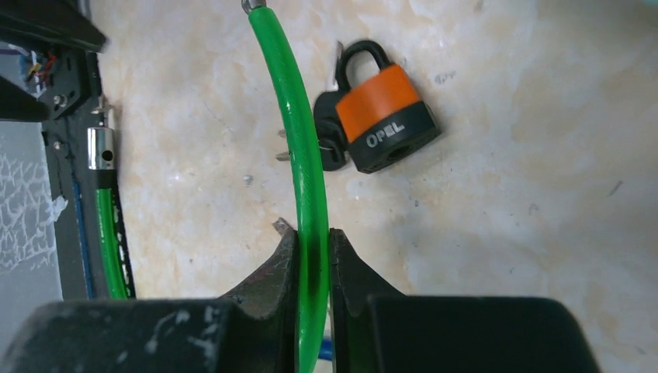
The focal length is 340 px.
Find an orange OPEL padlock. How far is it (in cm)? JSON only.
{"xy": [385, 114], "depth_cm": 16.7}
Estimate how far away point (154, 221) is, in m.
0.297
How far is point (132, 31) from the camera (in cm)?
31.9
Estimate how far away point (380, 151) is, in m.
0.168
